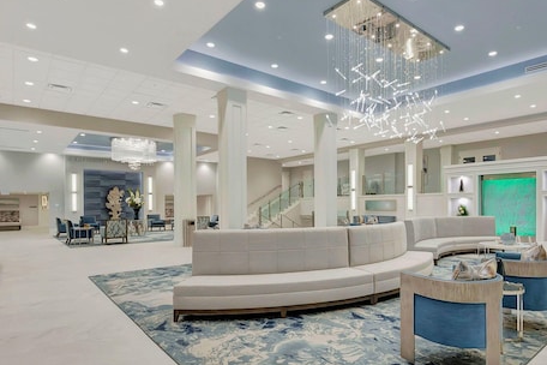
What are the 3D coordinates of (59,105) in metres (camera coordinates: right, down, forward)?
(-6.10, -2.18, 11.06)

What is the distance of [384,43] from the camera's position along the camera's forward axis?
7045mm

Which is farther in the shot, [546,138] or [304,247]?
[546,138]

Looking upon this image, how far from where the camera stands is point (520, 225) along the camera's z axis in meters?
11.1

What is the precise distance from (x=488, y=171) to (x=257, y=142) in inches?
377

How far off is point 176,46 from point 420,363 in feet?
20.5

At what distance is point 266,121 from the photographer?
491 inches

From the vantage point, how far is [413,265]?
4726mm

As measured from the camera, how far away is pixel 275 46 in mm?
7569

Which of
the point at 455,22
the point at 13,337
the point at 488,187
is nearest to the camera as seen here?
the point at 13,337

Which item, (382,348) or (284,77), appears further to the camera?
(284,77)

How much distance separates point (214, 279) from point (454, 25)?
20.1 ft

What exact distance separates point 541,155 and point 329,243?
12.6 meters

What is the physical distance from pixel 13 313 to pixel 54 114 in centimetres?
910

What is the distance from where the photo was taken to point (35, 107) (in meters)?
11.5

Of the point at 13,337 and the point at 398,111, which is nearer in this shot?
the point at 13,337

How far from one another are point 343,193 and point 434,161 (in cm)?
473

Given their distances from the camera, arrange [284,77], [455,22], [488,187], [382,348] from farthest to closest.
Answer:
[488,187]
[284,77]
[455,22]
[382,348]

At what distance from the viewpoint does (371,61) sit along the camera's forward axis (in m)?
8.02

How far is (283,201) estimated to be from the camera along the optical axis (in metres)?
19.3

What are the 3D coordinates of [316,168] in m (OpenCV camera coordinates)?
(1.36, -0.40, 10.86)

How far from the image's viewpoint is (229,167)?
8.28 meters

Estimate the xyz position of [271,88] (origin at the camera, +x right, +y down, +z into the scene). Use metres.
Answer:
(0.01, -2.32, 9.07)
